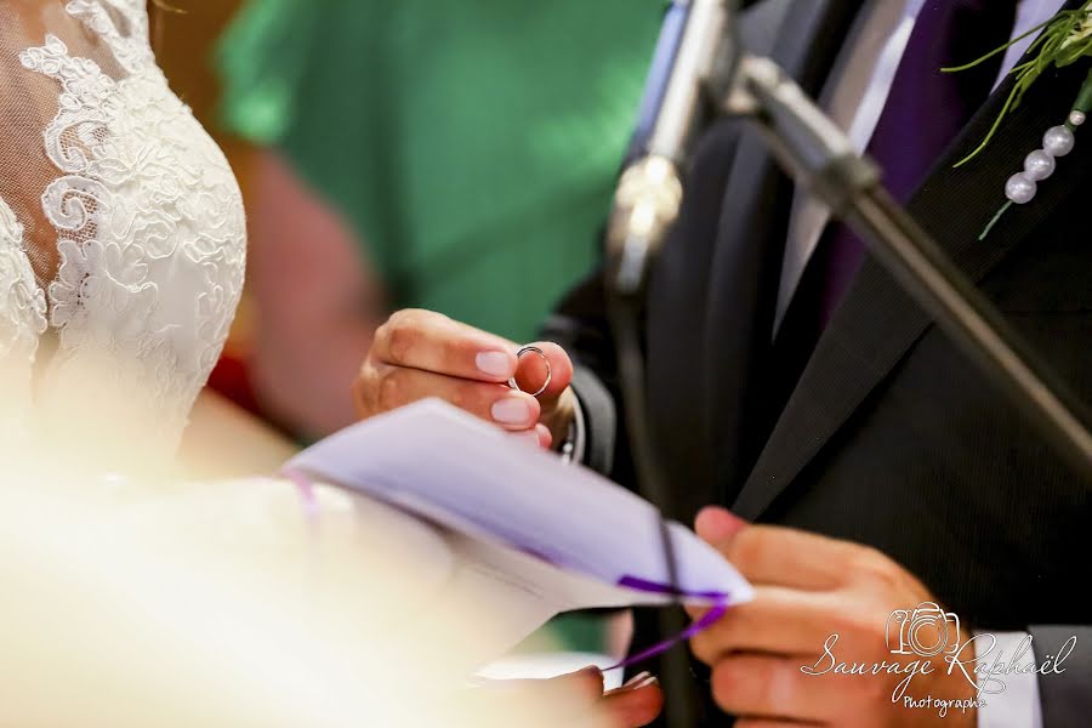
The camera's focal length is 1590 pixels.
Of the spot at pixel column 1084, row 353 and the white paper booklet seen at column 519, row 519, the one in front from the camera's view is the white paper booklet seen at column 519, row 519.
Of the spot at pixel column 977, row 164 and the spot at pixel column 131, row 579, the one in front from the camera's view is the spot at pixel column 131, row 579.
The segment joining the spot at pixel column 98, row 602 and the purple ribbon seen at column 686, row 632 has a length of 9.9 inches.
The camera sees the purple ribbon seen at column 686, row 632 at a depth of 27.0 inches.
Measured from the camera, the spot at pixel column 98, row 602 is 26.8 inches away.
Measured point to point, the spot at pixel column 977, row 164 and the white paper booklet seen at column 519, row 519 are 17.6 inches apart.
